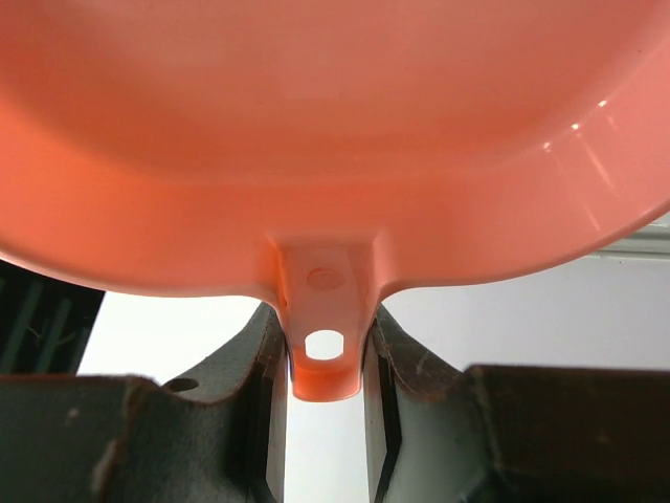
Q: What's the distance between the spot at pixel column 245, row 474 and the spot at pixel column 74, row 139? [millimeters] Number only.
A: 80
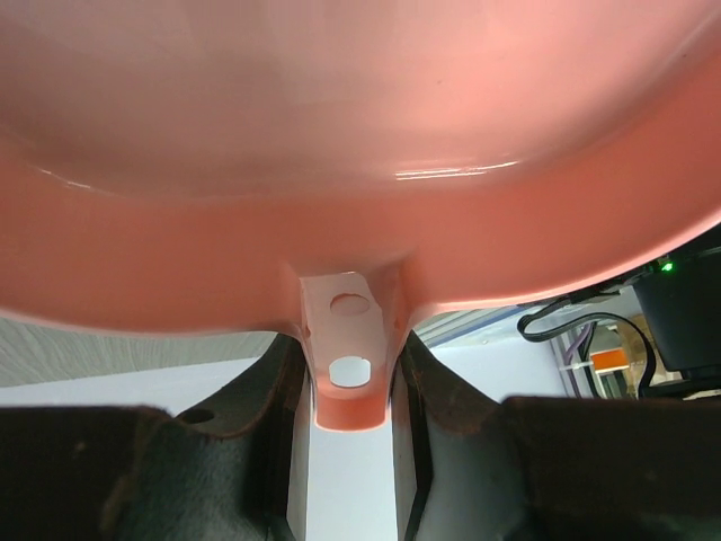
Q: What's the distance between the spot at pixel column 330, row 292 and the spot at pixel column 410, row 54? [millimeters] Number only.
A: 51
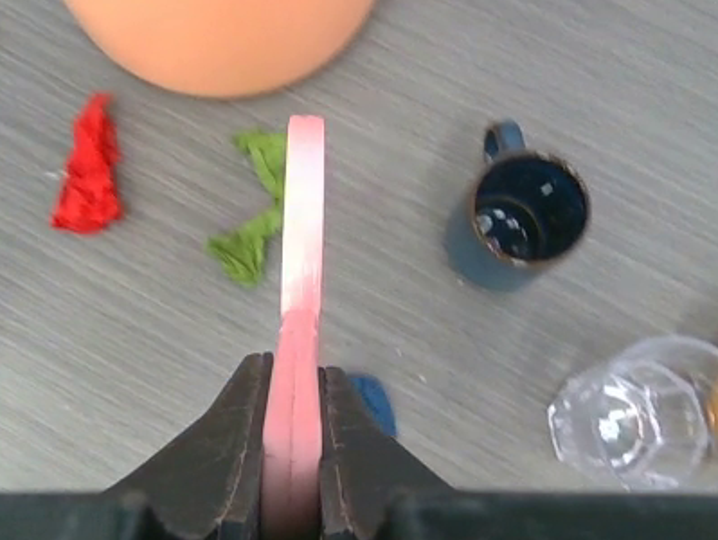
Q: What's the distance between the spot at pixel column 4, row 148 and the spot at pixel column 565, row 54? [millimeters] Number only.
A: 369
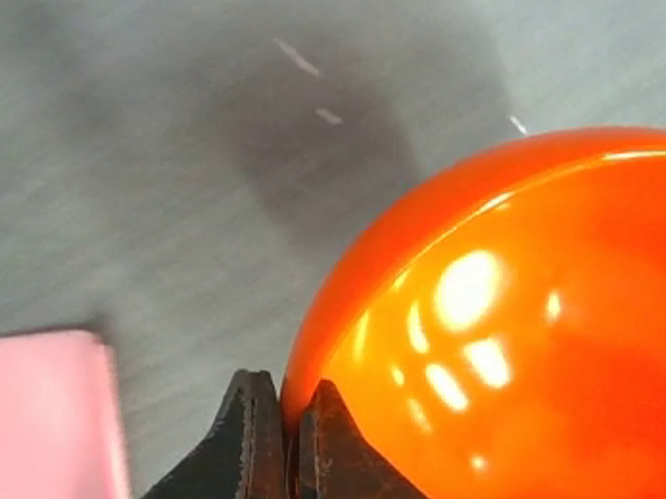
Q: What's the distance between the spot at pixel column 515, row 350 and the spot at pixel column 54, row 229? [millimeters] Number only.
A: 120
